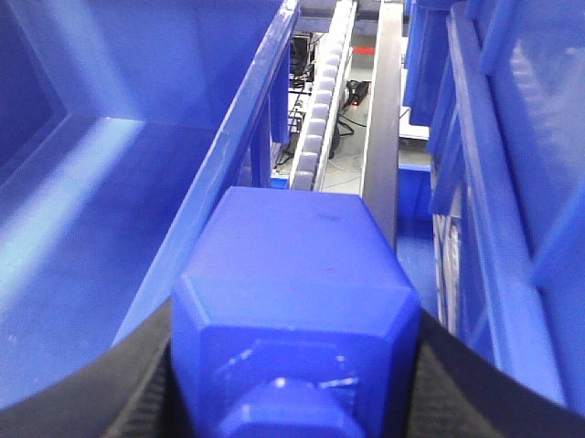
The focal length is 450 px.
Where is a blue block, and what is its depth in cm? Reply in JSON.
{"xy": [292, 247], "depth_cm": 10.2}
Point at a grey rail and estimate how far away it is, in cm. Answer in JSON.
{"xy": [384, 109], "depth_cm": 58.3}
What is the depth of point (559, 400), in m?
0.168
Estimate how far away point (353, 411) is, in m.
0.083
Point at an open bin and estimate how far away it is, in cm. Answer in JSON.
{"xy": [92, 182], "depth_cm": 51.0}
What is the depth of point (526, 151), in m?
0.258
